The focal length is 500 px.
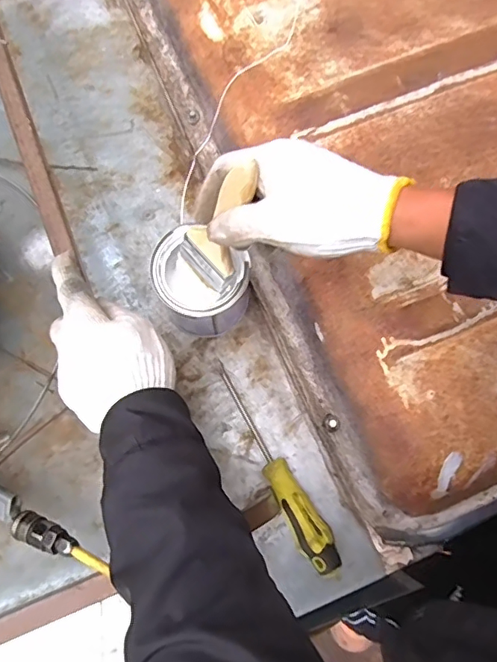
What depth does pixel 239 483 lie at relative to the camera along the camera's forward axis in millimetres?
498

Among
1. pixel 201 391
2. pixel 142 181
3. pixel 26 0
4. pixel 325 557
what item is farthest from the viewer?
pixel 26 0

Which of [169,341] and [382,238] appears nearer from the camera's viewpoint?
[382,238]

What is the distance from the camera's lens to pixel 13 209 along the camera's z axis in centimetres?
56.6

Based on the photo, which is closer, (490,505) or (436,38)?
(490,505)

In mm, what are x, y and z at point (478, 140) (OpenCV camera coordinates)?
(237, -196, 518)

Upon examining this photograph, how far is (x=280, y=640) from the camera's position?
0.863ft

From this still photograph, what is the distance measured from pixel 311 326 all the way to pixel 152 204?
8.97 inches

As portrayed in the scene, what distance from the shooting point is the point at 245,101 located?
54.4 centimetres

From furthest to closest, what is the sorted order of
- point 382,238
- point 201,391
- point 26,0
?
point 26,0 → point 201,391 → point 382,238

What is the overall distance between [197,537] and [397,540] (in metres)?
0.258

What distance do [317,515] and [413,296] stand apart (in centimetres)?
22.5

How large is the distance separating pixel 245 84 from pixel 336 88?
0.098 meters

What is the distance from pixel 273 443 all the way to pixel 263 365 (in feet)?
0.266

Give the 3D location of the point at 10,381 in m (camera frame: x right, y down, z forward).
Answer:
(-0.248, 0.053, 0.526)

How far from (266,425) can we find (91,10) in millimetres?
557

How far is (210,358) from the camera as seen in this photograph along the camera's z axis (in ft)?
1.747

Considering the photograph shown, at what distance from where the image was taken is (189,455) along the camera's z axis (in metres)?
0.338

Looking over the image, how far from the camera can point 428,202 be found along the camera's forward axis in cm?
33.0

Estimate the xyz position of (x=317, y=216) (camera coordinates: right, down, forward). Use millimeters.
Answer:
(49, -81, 355)

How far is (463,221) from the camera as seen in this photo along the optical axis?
0.322 m

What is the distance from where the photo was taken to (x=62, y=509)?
49.3 cm

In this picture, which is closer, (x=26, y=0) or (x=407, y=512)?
(x=407, y=512)
